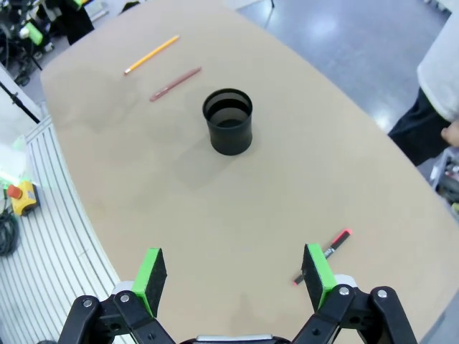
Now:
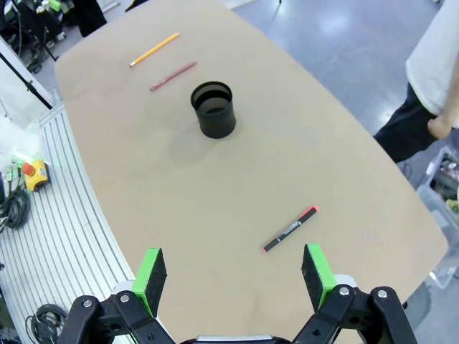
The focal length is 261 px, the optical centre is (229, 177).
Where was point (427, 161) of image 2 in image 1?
[431, 166]
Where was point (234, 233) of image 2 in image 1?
[259, 266]
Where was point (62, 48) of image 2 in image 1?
[49, 58]
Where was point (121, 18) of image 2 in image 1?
[112, 20]
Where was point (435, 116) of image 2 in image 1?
[449, 123]
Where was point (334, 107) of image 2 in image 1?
[357, 116]
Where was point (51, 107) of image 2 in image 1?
[38, 122]
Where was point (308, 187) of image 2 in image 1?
[337, 208]
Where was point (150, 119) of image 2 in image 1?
[151, 133]
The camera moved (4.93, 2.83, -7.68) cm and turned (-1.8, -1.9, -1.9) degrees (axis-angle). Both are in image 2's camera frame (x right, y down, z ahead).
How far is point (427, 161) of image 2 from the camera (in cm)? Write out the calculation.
Same point in image 1: (431, 166)
Lens distortion: too large to triangulate
Depth ≈ 142.0 cm
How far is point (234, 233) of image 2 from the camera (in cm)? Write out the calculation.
Same point in image 1: (259, 266)
Lens distortion: small
Corrected for the turn = (259, 266) rotated by (1.8, 1.9, 1.9) degrees = (265, 258)
Parallax in x = 265 − 234 = 31 px
Pixels from centre = 265 − 229 = 36 px
Depth = (focal length × move right − pixels from centre × move ahead) / parallax = (261 × 4.93 − 36 × (-7.68)) / 31 = (1286.73 − (-276.48)) / 31 = 1563.21 / 31 = 50.4 cm
